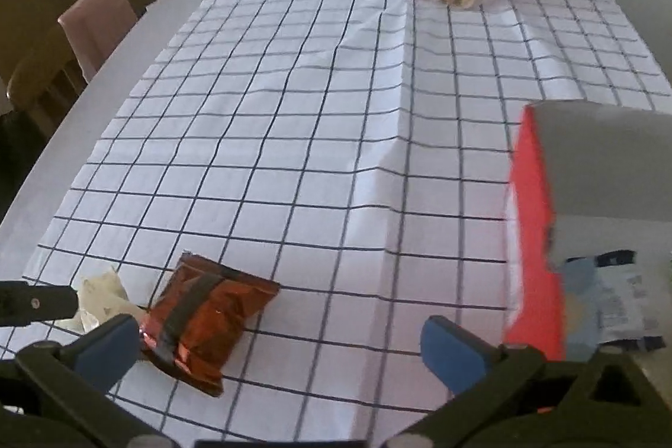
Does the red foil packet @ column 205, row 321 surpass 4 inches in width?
no
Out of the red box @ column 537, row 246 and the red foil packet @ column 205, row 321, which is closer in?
the red box
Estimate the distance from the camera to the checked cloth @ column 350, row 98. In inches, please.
17.3 inches
